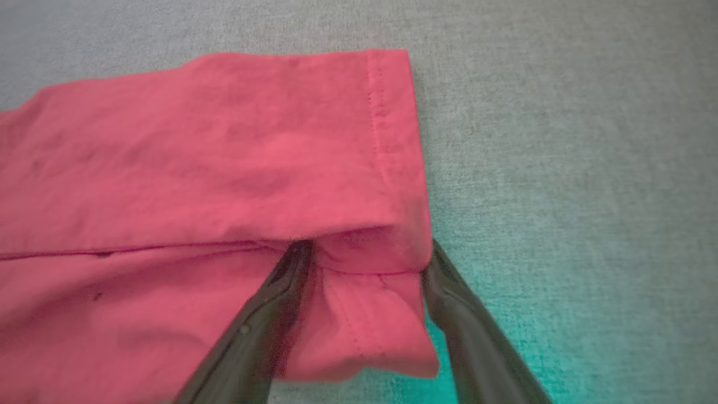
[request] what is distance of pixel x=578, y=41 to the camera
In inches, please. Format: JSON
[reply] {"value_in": 4.7}
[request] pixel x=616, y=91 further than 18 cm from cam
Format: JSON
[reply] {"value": false}
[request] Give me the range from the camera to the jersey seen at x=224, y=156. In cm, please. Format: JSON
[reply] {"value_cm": 9.9}
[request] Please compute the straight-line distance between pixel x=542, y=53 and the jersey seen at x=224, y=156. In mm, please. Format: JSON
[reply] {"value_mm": 141}
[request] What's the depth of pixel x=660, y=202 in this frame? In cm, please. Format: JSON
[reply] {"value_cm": 9.4}
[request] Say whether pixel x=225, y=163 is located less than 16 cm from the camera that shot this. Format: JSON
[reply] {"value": true}
